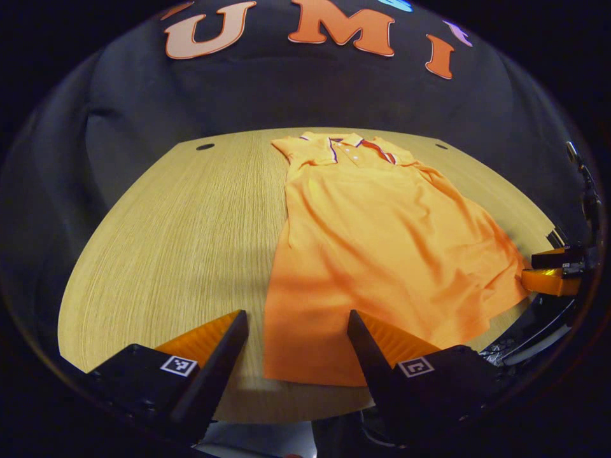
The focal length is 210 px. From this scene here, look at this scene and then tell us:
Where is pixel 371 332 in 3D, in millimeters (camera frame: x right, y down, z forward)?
(44, 76, 112)

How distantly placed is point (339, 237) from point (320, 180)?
5.44 inches

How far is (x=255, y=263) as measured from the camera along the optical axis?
0.196 meters

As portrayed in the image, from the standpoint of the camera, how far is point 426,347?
0.266 ft

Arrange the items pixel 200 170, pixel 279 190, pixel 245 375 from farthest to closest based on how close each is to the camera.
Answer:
1. pixel 200 170
2. pixel 279 190
3. pixel 245 375

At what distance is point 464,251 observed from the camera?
204 mm

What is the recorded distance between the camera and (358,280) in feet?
0.597

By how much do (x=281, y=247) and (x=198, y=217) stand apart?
0.435 feet

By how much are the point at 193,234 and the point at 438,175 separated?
43.9cm

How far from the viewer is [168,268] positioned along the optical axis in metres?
0.183

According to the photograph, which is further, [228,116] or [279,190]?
[228,116]

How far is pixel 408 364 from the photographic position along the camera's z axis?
0.207 feet

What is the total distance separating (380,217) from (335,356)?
196 millimetres

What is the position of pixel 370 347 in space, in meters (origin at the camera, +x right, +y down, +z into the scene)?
(0.038, 0.076, 0.094)

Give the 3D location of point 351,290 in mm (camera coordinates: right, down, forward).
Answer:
(42, 63, 174)

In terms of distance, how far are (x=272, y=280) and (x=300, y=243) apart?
0.183 ft

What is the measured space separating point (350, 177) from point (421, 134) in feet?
2.241

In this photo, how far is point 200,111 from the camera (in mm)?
516

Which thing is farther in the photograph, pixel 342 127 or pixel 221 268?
pixel 342 127

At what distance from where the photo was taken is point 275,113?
586 mm

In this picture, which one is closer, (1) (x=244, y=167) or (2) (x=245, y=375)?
(2) (x=245, y=375)

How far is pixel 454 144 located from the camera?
0.742 metres

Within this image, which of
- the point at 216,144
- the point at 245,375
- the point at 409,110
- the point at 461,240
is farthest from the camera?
the point at 409,110
